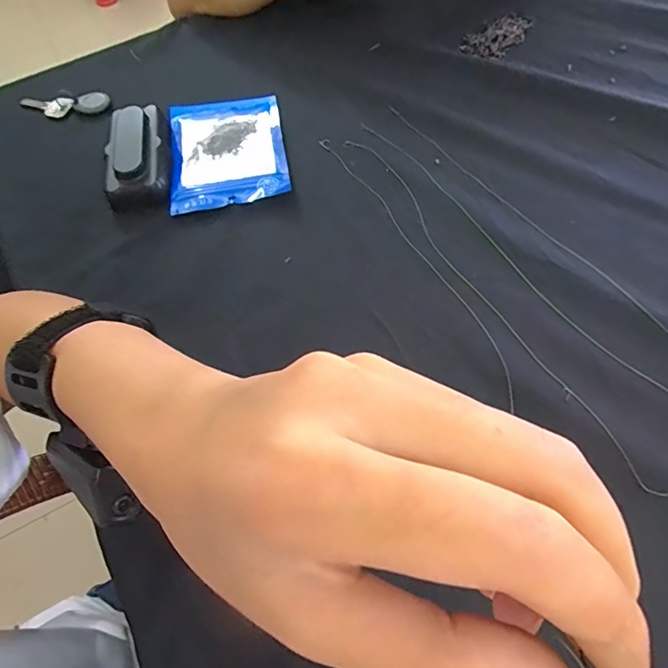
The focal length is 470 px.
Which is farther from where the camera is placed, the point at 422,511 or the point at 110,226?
the point at 110,226

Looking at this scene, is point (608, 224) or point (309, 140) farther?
point (309, 140)

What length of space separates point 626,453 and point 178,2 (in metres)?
0.587

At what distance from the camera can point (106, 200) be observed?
371 mm

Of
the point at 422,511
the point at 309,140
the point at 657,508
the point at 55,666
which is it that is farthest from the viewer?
the point at 309,140

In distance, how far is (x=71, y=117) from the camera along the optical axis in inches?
17.47

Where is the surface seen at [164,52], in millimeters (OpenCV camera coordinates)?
(-186, -309, 505)

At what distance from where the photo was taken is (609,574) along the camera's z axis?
0.256 ft

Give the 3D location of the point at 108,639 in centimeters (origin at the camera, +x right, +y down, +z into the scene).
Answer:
(-17.3, 23.5, 36.0)

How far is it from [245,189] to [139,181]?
8.4cm

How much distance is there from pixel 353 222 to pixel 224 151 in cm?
14.0

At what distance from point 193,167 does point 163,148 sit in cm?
3.0

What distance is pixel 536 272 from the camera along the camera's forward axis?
326 millimetres

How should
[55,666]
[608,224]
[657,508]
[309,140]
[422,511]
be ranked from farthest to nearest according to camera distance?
[309,140], [608,224], [55,666], [657,508], [422,511]

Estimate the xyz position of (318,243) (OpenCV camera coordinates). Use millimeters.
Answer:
(-12, -70, 361)

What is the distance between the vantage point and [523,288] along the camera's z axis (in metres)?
0.324

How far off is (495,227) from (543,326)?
80mm

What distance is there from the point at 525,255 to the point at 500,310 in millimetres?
44

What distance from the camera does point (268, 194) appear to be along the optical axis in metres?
0.370

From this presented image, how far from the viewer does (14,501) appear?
38.6 centimetres

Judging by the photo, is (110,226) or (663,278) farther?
(110,226)

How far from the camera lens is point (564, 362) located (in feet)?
1.009

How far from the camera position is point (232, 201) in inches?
14.57
